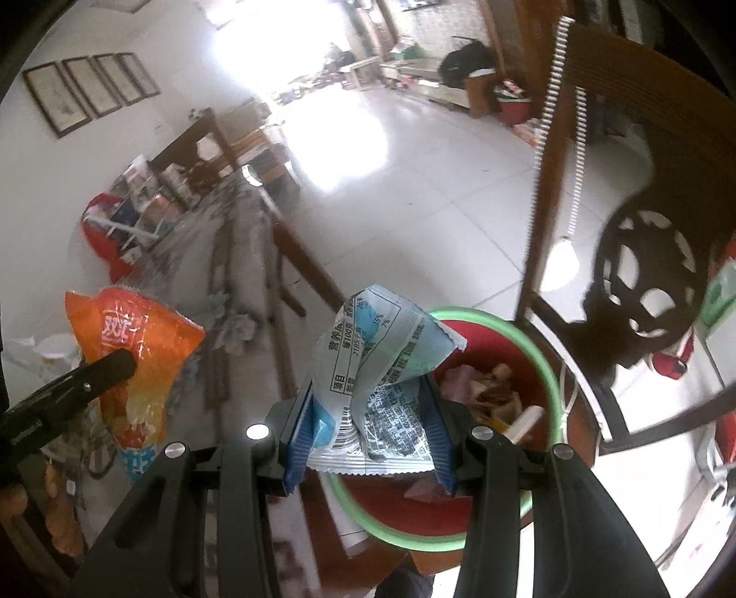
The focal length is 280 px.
Input: By what amount is the surface at (307, 182) deeper than the surface at (560, 254), in meters? A rough figure will do. Answer in JSON.
Output: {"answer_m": 1.6}
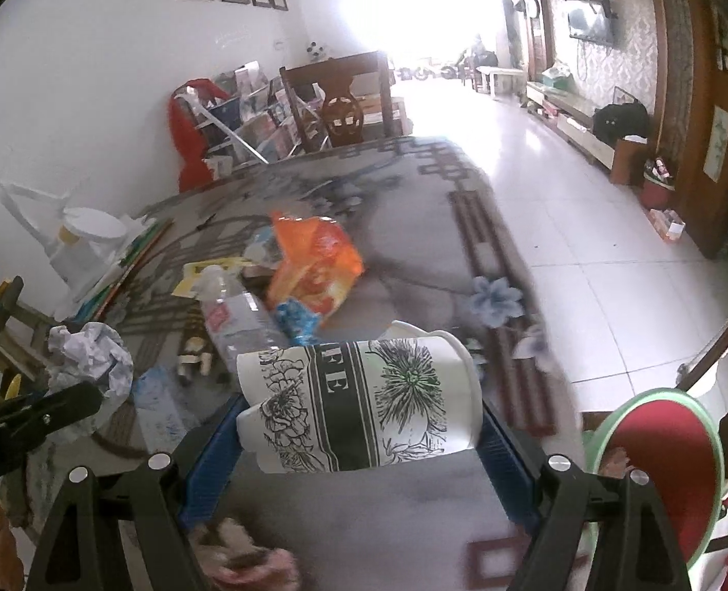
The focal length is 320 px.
Input: By what amount is the surface at (214, 224) deeper than the surface at (518, 348), in meters? A rough figure will do. Answer in JSON.
Output: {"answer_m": 0.3}
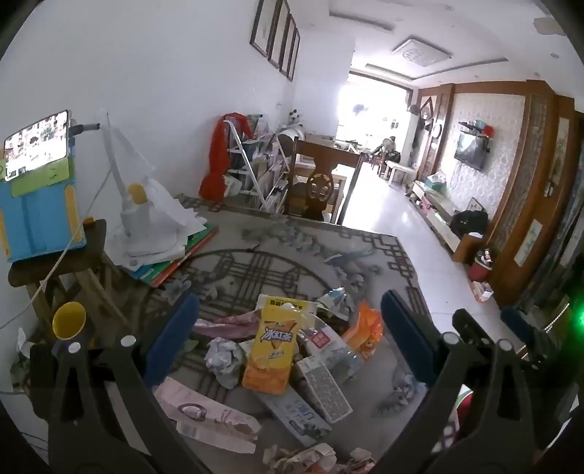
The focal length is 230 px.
Input: By what amount is the surface at (275, 67) deeper than the surface at (273, 392), in meters? A rough figure will do. Answer in JSON.
Output: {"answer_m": 1.6}
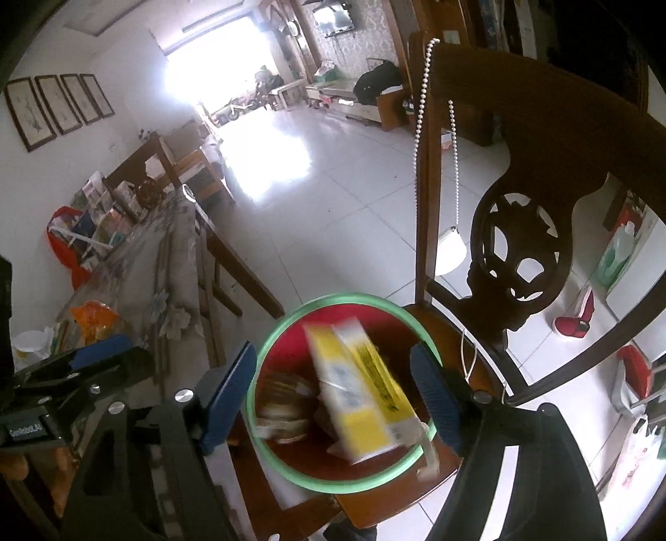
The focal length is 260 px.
Input: By what amount is the surface at (319, 232) deeper than the surface at (152, 287), in meters? A rough figure will do. Answer in JSON.
Output: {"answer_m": 1.1}
